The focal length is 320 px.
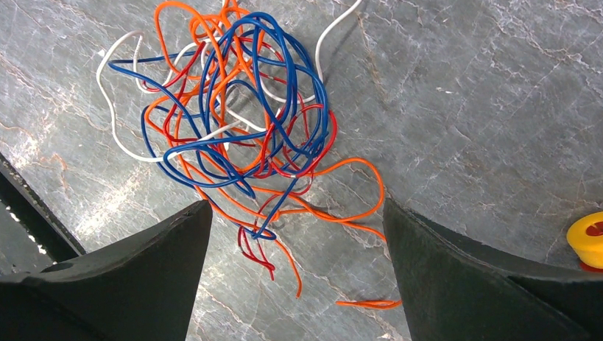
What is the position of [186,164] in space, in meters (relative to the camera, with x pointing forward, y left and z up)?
(0.199, 0.072, 0.004)

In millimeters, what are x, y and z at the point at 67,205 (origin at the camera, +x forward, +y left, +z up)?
(236, 176, -26)

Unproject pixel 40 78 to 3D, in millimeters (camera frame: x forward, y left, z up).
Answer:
(214, 179, 63)

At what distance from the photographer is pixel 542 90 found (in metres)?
0.151

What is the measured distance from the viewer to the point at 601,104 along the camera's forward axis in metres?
0.148

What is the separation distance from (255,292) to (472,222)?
14.3 cm

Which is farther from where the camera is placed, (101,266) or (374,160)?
(374,160)

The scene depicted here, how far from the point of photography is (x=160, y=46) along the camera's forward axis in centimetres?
18.9

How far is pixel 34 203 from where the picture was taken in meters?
0.247

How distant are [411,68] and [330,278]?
132mm

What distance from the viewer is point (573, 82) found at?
0.486 ft

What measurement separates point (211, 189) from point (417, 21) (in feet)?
0.498

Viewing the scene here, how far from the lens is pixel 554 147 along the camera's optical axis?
156 millimetres

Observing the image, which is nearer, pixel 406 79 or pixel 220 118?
pixel 406 79

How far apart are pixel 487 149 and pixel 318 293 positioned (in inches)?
5.16

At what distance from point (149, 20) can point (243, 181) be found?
111 mm

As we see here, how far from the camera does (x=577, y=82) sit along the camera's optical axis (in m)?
0.148

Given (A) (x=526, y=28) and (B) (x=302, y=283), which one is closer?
(A) (x=526, y=28)

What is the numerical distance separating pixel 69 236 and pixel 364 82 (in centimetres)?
24.9

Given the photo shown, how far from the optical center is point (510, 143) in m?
0.160

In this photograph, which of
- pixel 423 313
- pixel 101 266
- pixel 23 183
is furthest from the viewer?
pixel 23 183

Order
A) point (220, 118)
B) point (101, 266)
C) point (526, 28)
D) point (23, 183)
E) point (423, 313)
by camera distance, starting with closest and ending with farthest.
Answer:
point (101, 266) < point (423, 313) < point (526, 28) < point (220, 118) < point (23, 183)

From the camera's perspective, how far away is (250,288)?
0.217m
